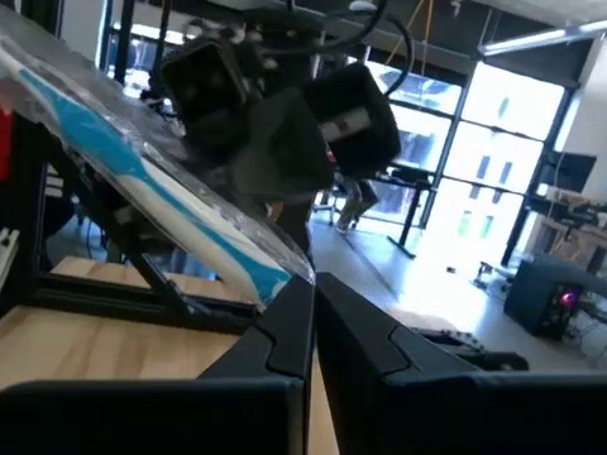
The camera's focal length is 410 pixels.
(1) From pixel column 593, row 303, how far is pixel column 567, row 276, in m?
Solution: Close to 0.321 m.
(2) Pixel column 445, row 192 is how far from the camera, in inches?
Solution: Estimated at 190.2 in.
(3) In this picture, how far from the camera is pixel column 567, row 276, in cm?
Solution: 309.6 cm from the camera.
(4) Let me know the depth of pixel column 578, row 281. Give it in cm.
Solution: It's roughly 308.8 cm from the lens.
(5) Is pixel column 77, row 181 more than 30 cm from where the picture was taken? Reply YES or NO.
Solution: YES
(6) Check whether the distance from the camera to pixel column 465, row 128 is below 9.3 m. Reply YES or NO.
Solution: YES
